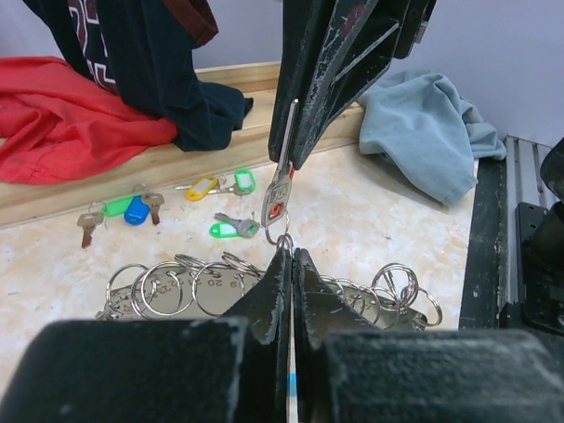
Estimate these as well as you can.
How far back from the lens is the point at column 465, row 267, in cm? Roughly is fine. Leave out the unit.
40
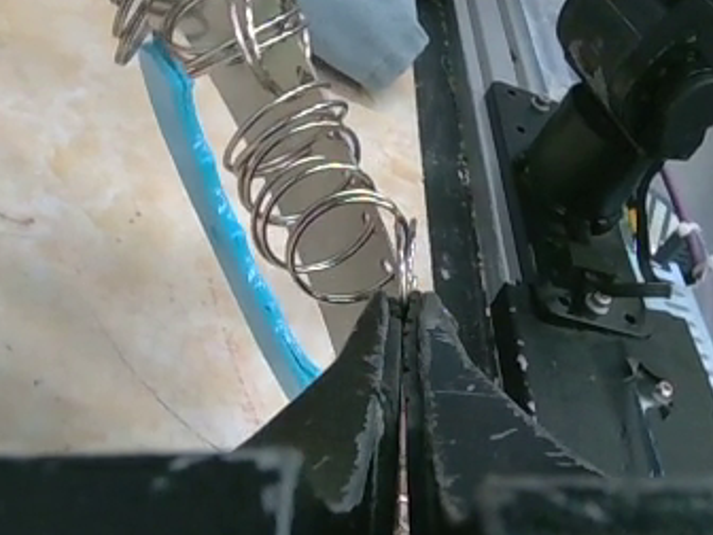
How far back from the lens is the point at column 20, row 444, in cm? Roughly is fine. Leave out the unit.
27
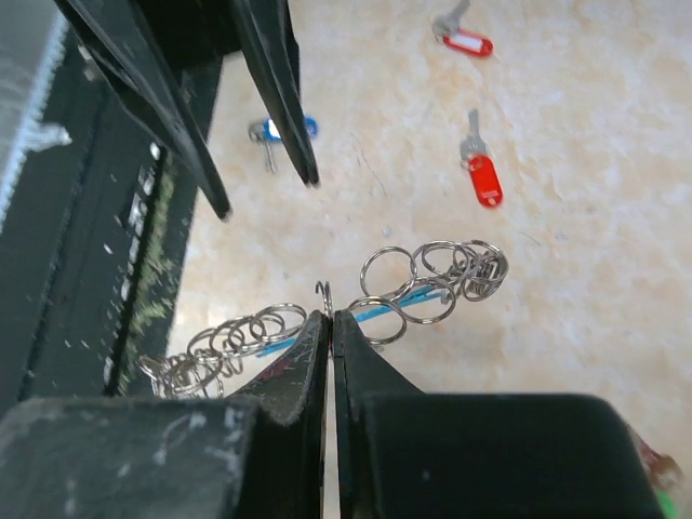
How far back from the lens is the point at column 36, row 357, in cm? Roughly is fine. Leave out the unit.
32
